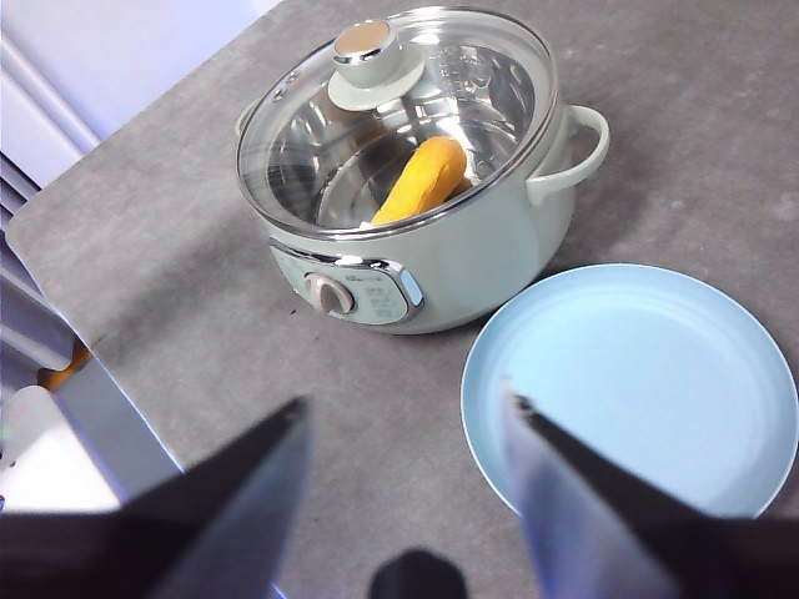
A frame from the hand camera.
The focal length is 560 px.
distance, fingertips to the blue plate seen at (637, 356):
11.7 inches.
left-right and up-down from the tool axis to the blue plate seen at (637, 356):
Right by 6.2 inches, down by 4.1 inches.
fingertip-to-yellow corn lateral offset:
Right by 0.7 inches.
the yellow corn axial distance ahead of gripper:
12.7 inches.
